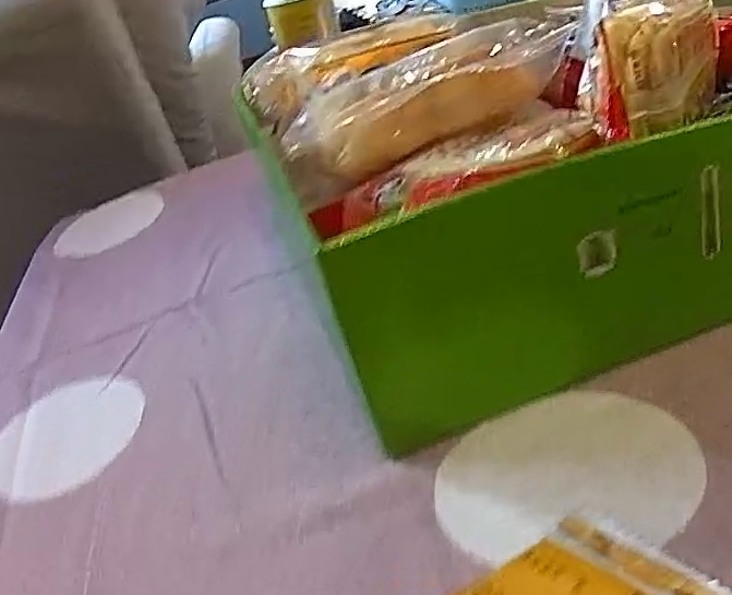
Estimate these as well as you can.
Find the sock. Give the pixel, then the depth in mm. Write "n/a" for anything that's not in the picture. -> n/a
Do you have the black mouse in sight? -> no
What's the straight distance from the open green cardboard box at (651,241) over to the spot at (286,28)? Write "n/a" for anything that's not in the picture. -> roughly 857 millimetres
